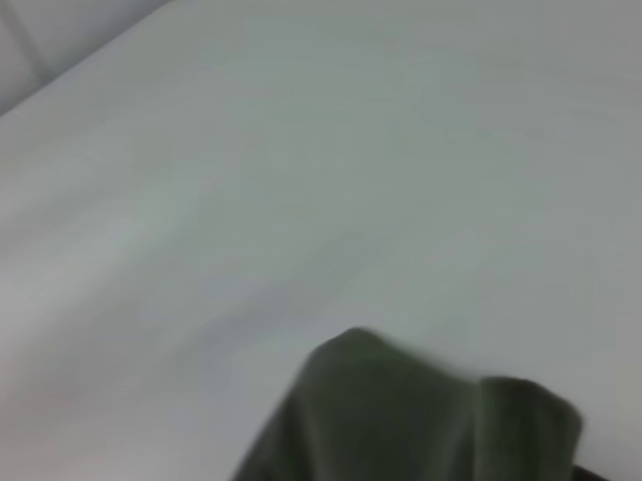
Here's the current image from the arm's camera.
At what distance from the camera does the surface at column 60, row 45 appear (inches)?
About 34.2 inches from the camera.
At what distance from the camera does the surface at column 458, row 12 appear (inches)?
About 25.2 inches from the camera.
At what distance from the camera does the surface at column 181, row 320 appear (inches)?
About 19.4 inches from the camera.
